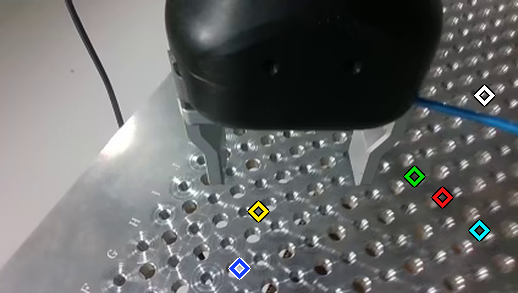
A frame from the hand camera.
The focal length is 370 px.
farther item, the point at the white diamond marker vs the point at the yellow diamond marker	the point at the white diamond marker
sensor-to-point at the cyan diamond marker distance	8in
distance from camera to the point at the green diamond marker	8in
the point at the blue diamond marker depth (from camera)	7in
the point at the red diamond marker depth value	8in
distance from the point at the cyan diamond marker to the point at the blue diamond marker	5in
